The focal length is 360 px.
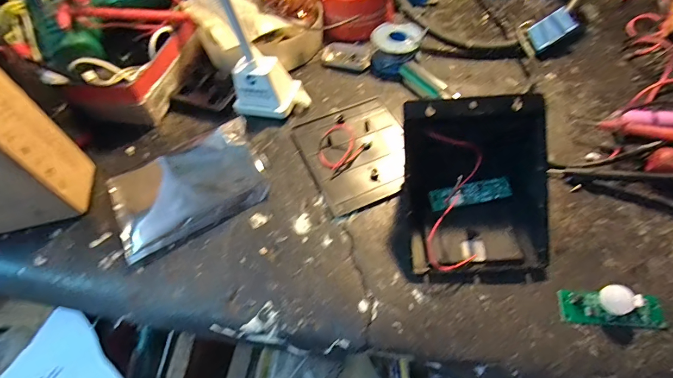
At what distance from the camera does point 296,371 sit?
29.7 cm

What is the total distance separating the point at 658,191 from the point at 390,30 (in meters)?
0.276

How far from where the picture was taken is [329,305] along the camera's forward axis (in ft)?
0.826

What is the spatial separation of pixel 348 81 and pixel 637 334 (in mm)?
313

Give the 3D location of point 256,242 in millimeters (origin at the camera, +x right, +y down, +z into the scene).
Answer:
(-63, 42, 285)

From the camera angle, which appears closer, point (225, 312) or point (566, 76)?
point (225, 312)

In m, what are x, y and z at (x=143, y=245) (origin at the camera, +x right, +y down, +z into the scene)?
(-0.151, 0.045, 0.283)

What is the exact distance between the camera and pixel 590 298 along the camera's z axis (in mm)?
241

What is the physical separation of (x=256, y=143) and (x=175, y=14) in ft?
0.531

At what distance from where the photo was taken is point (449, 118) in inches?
10.01

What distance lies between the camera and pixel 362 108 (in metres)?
0.351

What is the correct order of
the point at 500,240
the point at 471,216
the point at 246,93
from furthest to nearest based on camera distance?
the point at 246,93 → the point at 471,216 → the point at 500,240

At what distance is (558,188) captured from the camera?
0.292m

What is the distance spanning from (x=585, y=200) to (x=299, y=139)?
0.242m

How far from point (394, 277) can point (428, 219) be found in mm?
53

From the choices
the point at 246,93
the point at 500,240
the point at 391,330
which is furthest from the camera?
the point at 246,93

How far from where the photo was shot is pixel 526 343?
9.14 inches

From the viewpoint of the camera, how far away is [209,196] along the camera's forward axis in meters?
0.300

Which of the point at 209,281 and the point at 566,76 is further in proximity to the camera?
the point at 566,76

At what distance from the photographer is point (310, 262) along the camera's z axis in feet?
0.890

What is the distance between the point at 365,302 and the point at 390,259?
0.037 meters

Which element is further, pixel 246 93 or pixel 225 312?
pixel 246 93

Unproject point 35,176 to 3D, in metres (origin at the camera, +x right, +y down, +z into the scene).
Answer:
(-0.225, -0.010, 0.269)
